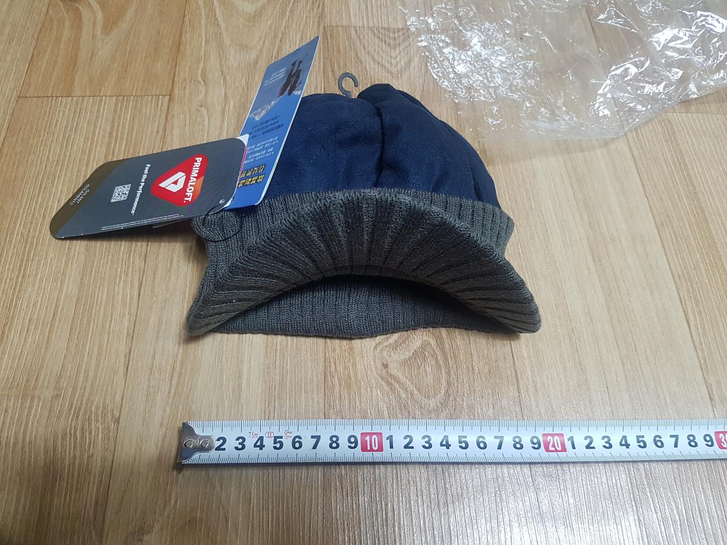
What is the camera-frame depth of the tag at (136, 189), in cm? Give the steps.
Opposite edges: (57, 211), (239, 175)
Physical size across the view ≈ 11.2 cm
Size in pixels = sqrt((239 - 57)^2 + (211 - 175)^2) = 186 px
Focal length ≈ 550 px
Distance from the camera = focal length * physical size / size in pixels = 550 * 11.2 / 186 = 33.1 cm
